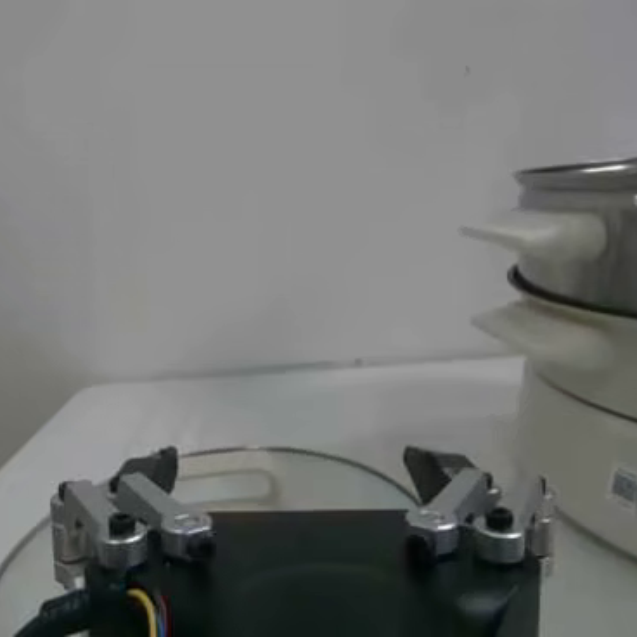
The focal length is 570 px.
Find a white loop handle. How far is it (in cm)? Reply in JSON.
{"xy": [553, 340], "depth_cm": 31.6}
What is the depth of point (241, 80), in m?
0.62
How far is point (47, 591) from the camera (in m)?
0.35
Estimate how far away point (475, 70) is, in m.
0.61
